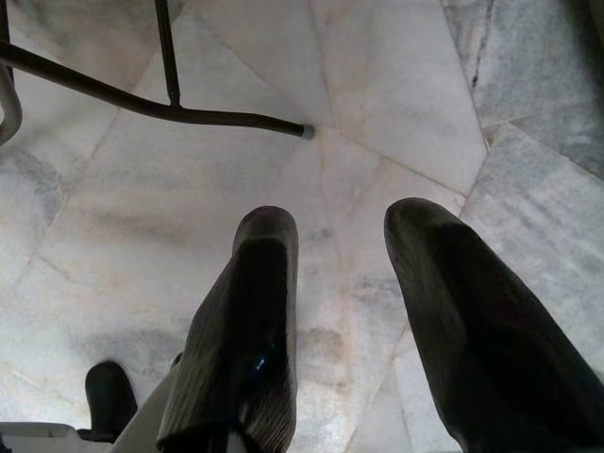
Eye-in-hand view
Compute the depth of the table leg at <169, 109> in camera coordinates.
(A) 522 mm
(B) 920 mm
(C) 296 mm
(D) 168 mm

A

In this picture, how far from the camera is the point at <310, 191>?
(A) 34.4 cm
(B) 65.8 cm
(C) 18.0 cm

B

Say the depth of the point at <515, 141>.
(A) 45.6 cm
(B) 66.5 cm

B

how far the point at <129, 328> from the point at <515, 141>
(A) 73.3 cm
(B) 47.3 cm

A

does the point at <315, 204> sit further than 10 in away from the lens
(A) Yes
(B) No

A

